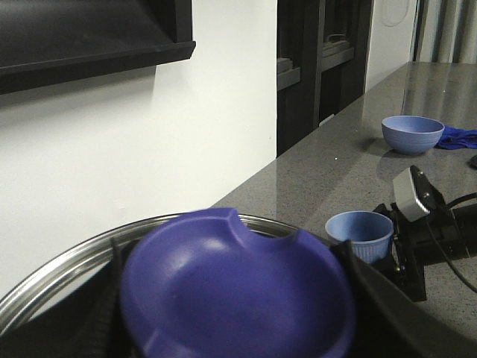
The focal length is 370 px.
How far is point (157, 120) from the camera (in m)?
0.560
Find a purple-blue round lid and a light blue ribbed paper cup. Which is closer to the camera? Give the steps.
Purple-blue round lid: at (212, 289), depth ≈ 9.0 cm
Light blue ribbed paper cup: at (370, 229), depth ≈ 50.1 cm
Compare the depths: 9.0 < 50.1
Closer: purple-blue round lid
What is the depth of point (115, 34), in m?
0.412
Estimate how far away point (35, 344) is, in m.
0.061
